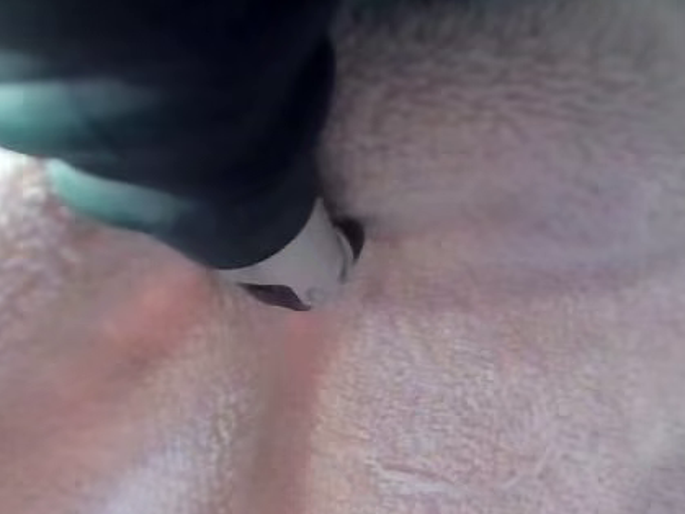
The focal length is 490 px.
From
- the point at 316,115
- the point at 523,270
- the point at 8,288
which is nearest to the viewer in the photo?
the point at 316,115

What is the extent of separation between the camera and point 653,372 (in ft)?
0.44

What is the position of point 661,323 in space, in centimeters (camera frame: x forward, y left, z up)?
(13.4, -8.5, -1.7)

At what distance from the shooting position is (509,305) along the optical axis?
127 mm

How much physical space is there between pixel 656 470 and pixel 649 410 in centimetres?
1.6

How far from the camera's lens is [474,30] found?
0.342ft

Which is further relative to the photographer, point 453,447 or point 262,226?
point 453,447

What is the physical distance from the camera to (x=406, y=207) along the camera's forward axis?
111 mm

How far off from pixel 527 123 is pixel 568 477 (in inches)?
3.58

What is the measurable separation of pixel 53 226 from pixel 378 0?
0.09 metres

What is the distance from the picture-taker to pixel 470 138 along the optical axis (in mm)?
108

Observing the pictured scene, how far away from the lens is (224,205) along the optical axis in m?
0.07

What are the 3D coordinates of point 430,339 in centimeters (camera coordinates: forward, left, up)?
(12.3, -2.2, -2.0)

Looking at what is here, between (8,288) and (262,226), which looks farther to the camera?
(8,288)

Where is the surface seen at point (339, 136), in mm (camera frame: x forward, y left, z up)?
(104, 1, 26)

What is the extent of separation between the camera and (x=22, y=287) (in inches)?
4.09

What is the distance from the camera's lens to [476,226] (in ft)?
0.39

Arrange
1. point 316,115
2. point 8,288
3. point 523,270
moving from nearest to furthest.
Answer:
1. point 316,115
2. point 8,288
3. point 523,270

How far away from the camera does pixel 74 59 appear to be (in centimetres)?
4.8

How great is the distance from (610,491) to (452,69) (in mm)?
115

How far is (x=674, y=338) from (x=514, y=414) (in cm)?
4.9

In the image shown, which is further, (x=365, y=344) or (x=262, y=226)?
(x=365, y=344)

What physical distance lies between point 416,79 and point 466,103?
1.2 cm
